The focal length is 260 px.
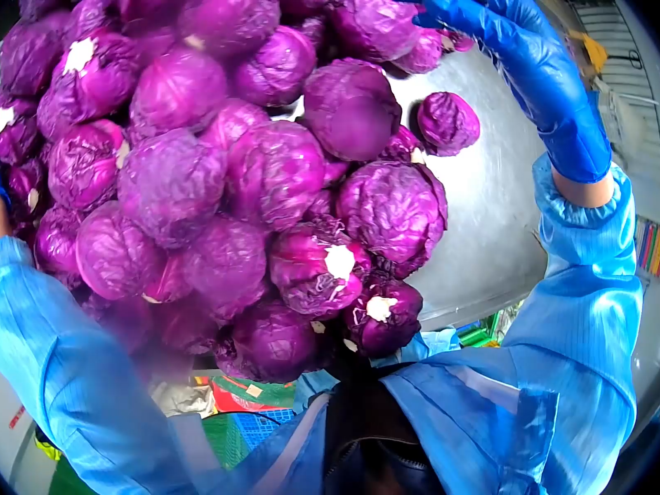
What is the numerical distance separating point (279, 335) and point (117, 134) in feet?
1.002

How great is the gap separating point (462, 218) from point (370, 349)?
33.8 centimetres

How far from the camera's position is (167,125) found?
0.591 ft

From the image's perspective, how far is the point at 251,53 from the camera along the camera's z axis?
0.207 m

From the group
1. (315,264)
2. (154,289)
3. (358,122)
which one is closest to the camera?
(358,122)

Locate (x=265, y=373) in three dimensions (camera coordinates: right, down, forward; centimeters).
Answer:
(-7.8, 15.5, 27.8)

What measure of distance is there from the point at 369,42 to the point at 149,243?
13.10 inches

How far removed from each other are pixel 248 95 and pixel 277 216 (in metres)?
0.162

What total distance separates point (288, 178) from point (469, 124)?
30.9 cm

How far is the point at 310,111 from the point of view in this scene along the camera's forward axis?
22.5 cm

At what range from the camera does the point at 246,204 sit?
0.224 m

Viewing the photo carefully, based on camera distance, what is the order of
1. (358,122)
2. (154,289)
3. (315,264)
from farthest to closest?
(154,289)
(315,264)
(358,122)

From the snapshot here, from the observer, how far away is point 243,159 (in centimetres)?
20.9

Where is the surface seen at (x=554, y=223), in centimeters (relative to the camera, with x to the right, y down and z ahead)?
(20.7, -2.0, 16.4)

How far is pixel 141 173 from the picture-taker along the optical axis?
0.163 meters

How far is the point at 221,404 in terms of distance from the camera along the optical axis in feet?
3.677

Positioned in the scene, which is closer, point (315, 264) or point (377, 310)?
point (315, 264)

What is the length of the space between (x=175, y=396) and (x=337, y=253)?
1.189 m

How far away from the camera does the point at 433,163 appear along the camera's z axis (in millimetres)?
442

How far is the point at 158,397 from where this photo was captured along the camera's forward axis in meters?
0.854

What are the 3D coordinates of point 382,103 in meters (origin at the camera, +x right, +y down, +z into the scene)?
(0.052, -0.137, 0.212)

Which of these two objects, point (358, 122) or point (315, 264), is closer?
point (358, 122)

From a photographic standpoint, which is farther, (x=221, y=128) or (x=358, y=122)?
(x=221, y=128)
